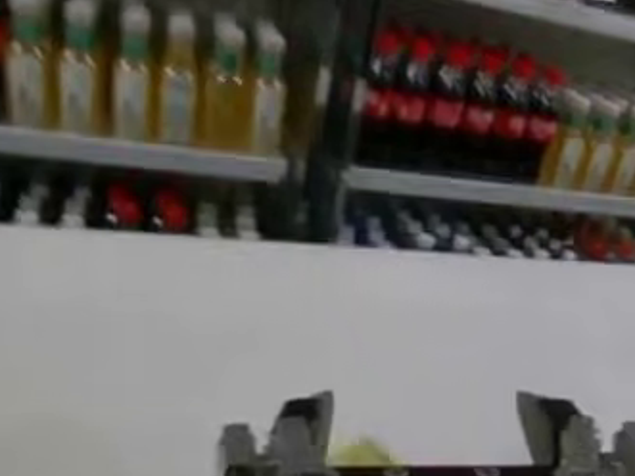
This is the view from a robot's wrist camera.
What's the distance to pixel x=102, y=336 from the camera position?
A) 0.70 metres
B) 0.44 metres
B
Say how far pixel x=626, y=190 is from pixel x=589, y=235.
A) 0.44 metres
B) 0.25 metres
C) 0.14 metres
C
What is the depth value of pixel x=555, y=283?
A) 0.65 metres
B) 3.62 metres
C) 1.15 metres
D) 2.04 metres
A
